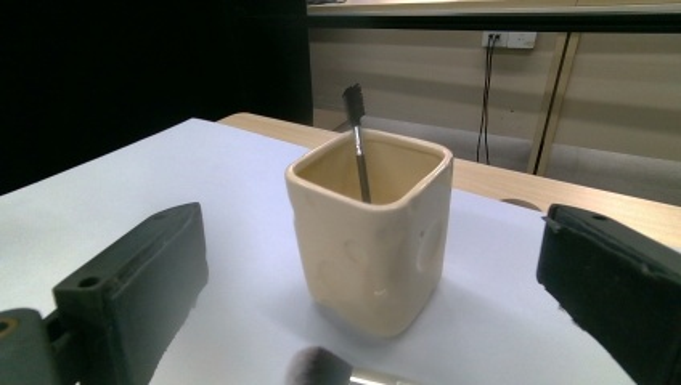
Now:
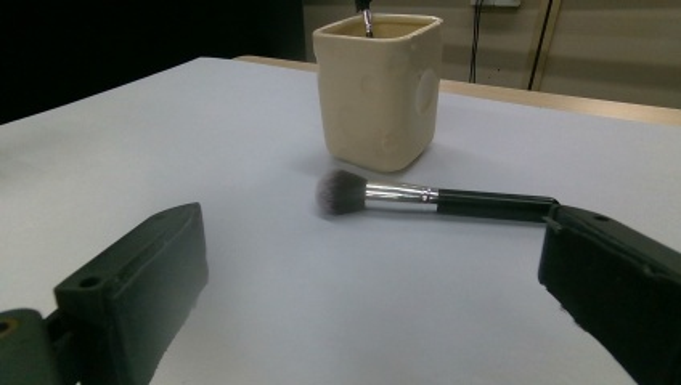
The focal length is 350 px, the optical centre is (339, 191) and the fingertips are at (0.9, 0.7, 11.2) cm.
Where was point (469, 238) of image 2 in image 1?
out of view
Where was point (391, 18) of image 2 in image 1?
[387, 138]
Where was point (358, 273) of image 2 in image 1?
out of view
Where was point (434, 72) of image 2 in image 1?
[440, 220]
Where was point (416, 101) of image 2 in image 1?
[417, 262]
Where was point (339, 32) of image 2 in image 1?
[319, 169]
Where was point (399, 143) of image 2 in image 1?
[394, 312]
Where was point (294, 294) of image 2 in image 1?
out of view
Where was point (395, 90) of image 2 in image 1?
[389, 260]
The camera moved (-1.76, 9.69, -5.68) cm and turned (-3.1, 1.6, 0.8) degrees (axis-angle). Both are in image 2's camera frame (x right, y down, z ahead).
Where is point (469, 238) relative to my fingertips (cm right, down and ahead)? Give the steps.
In image 1: out of view, so can't triangulate
Estimated depth ≈ 22.4 cm
Right of the camera = (x - centre x) · depth / focal length = (469 - 339) · 22.4 / 350 = 8.3 cm
Down from the camera = (y - centre y) · depth / focal length = (238 - 191) · 22.4 / 350 = 3.0 cm
Offset = (right, down, depth) - fingertips = (8.3, 3.0, 22.4) - (0.9, 0.7, 11.2) = (7.4, 2.3, 11.2) cm
Between the fingers? no
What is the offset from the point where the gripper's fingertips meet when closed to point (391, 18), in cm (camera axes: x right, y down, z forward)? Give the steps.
In image 1: (387, 138)
Lens distortion: small
Without the rotation = (387, 138) rotated by (3.1, -1.6, -0.8) degrees = (377, 118)
Parallax in y = 118 - 18 = 100 px
Pixels from centre = 118 - 191 = -73 px
Depth = (focal length · move down - pixels from centre · move ahead) / parallax = (350 · 9.69 - (-73) · (-5.68)) / 100 = (3391.5 - 414.64) / 100 = 2976.86 / 100 = 29.8 cm
Right of the camera ≈ 4.4 cm
Down from the camera ≈ -14.9 cm
Offset = (right, down, depth) - fingertips = (4.4, -14.9, 29.8) - (0.9, 0.7, 11.2) = (3.5, -15.6, 18.6) cm
Between the fingers? no
